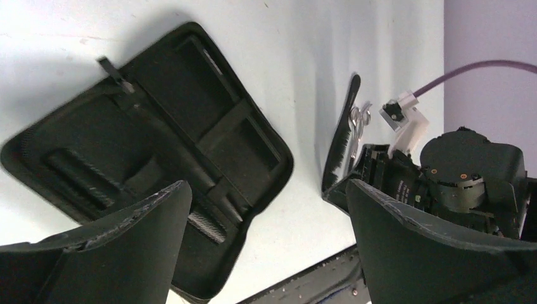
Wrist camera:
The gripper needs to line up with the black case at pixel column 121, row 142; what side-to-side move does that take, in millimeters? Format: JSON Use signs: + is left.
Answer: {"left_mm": 130}
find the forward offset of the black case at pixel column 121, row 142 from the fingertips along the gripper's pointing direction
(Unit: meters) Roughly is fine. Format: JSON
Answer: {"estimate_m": 0.08}
